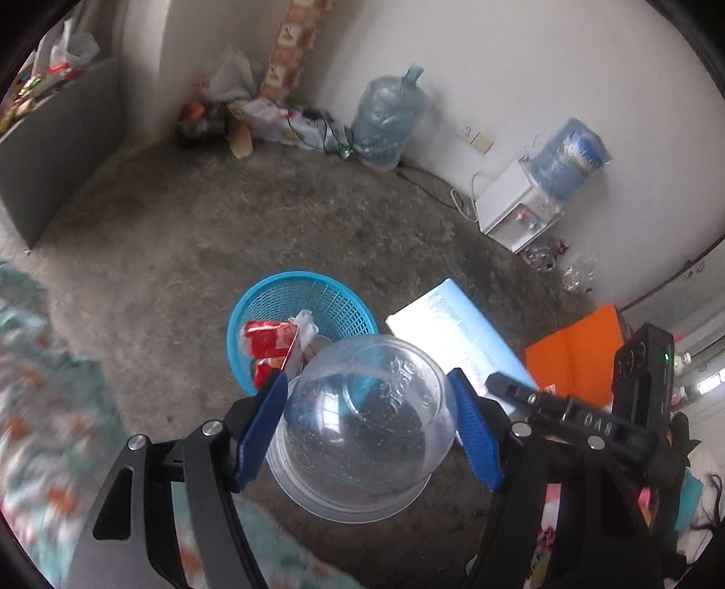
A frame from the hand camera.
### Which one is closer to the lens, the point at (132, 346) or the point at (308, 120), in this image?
the point at (132, 346)

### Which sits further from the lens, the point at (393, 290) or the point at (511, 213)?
the point at (511, 213)

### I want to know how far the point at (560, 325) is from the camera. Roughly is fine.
1227 mm

